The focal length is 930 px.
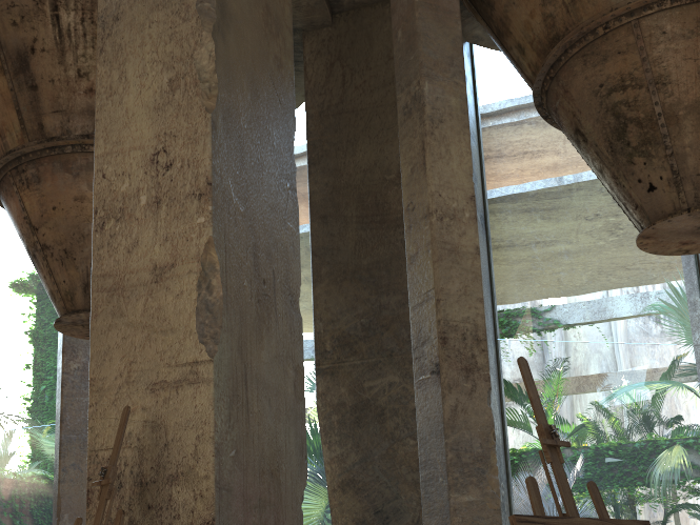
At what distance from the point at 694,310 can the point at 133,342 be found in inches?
1445

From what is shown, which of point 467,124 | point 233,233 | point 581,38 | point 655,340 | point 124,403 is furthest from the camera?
point 655,340

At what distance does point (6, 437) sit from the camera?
3752cm

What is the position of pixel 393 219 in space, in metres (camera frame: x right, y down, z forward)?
(0.35, -0.35, 7.80)

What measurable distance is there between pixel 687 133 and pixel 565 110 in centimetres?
94

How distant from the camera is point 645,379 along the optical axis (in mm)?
47909

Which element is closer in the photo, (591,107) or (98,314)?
(98,314)

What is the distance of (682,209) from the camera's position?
20.4 ft

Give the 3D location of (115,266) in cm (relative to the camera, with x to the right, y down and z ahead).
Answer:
(-108, 2, 423)

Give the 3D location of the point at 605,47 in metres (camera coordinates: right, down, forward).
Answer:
(1.66, -1.38, 6.32)

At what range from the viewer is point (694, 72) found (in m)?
6.10

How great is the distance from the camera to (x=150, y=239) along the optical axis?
4.21m

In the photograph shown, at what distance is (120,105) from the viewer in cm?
452

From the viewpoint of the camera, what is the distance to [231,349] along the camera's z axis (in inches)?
162

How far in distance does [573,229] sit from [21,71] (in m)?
41.6

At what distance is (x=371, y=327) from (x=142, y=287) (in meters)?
3.60

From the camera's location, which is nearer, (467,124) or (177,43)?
(177,43)

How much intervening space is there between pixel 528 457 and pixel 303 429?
3724cm

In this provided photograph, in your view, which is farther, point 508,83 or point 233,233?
point 508,83

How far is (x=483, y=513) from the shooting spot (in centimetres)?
484

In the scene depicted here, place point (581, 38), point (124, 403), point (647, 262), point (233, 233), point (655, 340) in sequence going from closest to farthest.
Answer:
point (124, 403) → point (233, 233) → point (581, 38) → point (647, 262) → point (655, 340)

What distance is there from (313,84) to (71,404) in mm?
4019

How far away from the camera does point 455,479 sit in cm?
484
